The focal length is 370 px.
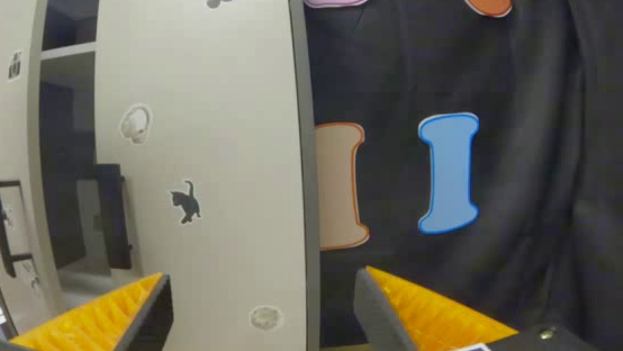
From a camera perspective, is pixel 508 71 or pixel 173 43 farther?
pixel 508 71

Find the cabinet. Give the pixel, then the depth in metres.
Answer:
[165,163], 0.384 metres

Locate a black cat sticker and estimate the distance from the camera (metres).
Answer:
(181,204), 0.389 metres

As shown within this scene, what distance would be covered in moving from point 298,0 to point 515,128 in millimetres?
701

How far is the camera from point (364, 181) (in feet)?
2.686

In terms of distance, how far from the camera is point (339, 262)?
852 mm

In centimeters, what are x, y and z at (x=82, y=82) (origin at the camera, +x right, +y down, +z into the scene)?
(-46.2, -20.4, 60.2)

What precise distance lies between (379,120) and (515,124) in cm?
37.4

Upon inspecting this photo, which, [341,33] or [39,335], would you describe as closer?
[39,335]

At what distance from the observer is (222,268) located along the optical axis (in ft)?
1.309

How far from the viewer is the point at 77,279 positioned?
22.77 inches

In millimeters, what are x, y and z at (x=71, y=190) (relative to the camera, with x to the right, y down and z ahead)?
(-516, 55, 663)

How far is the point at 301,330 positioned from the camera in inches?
16.19

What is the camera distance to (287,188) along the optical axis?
1.298 feet

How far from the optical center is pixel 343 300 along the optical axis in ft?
2.857

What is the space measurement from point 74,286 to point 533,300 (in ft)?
3.990

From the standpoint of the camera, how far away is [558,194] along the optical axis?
0.852 meters

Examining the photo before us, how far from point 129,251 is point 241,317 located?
0.531ft

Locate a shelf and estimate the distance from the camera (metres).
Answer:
(70,51), 0.403 metres

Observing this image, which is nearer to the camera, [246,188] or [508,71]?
[246,188]
